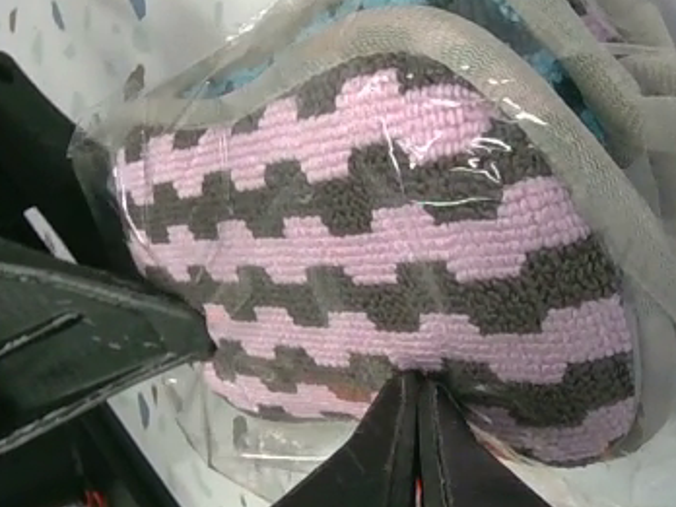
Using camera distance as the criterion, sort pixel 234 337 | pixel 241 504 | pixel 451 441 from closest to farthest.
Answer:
pixel 451 441 → pixel 234 337 → pixel 241 504

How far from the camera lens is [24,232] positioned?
0.853 ft

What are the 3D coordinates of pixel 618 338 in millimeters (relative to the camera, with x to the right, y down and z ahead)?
(40, 12, 106)

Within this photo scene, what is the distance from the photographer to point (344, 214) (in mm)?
130

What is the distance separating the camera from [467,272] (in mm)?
116

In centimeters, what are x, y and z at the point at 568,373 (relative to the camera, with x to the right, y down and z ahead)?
(3.5, 1.8, 11.4)

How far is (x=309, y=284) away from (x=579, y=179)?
0.202ft

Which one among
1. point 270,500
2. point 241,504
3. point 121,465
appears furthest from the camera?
point 121,465

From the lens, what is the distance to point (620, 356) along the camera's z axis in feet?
0.351

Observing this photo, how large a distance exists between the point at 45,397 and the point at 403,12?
0.157 m

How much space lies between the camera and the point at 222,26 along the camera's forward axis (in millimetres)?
262

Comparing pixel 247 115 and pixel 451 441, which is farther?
pixel 247 115

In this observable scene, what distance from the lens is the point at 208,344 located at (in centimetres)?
19.3

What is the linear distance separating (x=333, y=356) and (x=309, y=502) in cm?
7.0

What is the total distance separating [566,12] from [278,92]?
0.163 feet

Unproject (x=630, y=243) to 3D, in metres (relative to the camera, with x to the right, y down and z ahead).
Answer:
(0.040, -0.001, 0.102)

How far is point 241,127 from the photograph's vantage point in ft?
0.470

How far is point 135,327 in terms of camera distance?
200mm

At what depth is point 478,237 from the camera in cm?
11.2

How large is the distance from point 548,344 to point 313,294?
50 mm

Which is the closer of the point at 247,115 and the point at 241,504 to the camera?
the point at 247,115

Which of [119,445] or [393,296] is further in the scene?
[119,445]
